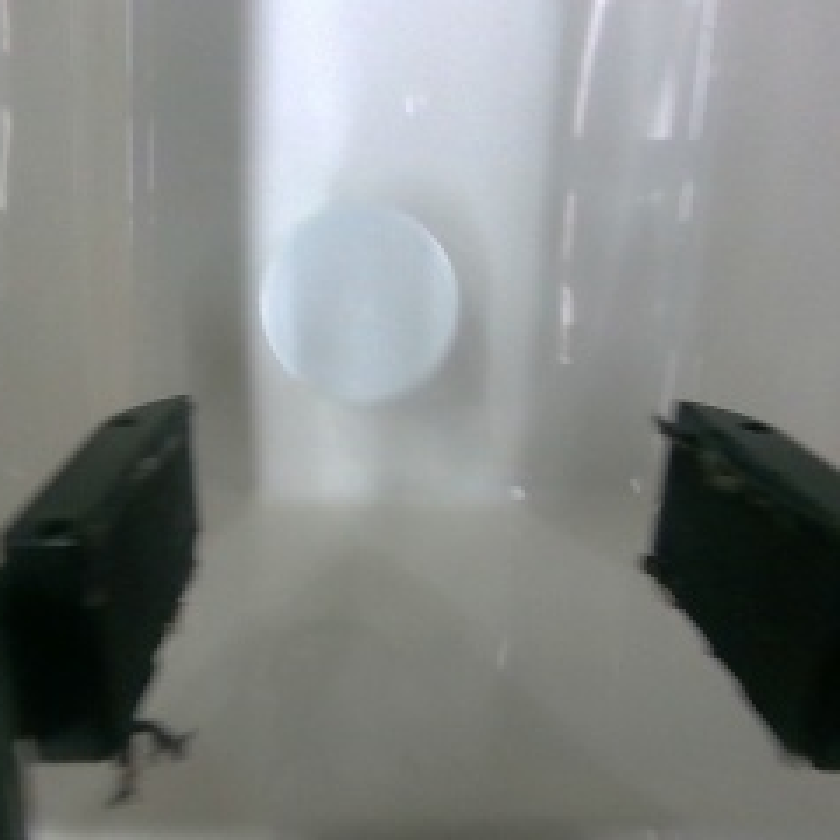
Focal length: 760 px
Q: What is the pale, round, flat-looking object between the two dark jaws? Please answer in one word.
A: Disc
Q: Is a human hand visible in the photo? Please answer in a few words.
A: No, none is visible.
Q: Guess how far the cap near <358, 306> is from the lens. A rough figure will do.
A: 21 cm
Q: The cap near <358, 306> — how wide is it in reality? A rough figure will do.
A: 6 cm
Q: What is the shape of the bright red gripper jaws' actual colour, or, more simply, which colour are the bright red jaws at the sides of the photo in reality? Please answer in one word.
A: Black
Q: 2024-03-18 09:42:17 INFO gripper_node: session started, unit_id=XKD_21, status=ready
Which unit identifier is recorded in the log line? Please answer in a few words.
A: The identifier is XKD_21.
